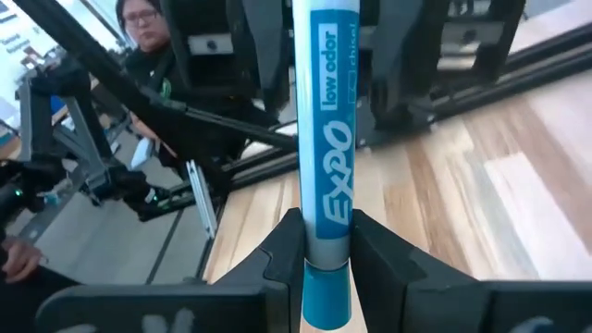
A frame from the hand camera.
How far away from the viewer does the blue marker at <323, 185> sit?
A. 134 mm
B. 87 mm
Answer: B
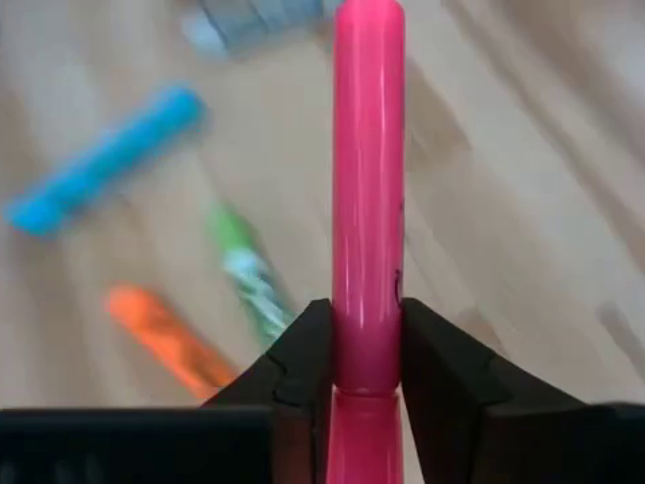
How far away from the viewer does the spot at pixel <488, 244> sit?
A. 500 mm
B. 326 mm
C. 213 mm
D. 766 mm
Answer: C
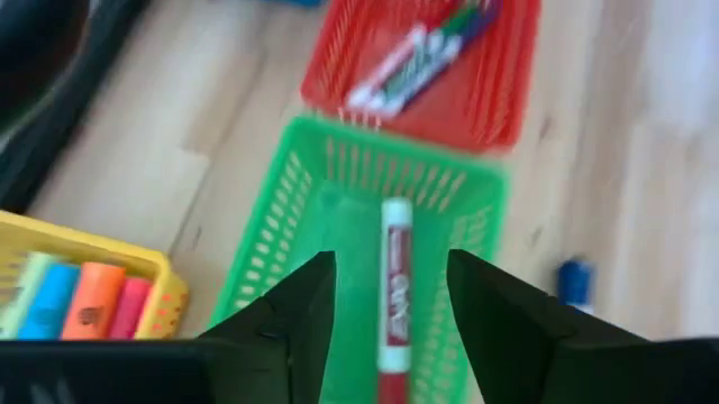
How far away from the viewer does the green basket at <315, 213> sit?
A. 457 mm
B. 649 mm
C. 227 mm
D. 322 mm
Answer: C
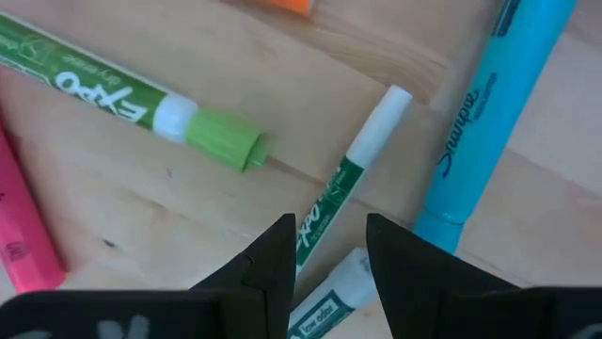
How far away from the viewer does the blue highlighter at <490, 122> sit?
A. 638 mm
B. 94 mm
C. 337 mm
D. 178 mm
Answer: B
